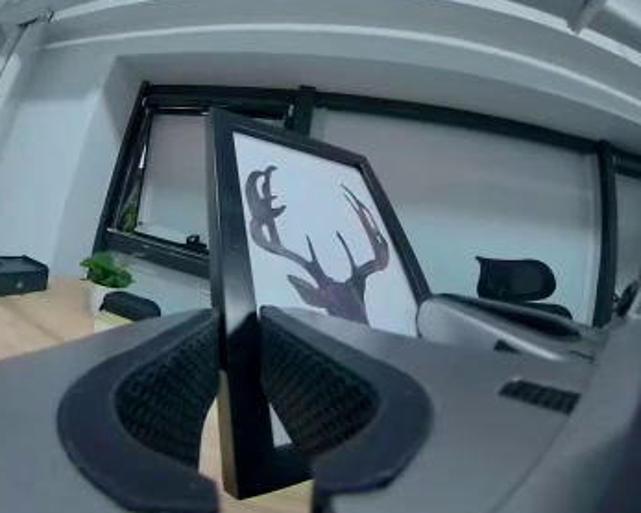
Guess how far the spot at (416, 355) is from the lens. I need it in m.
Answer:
Around 0.083 meters.
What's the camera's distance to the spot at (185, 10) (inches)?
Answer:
Around 31.4 inches.
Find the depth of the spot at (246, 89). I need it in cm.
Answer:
The spot at (246, 89) sits about 115.4 centimeters away.
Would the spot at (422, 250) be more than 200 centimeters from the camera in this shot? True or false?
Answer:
false
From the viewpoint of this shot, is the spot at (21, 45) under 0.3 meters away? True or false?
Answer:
false
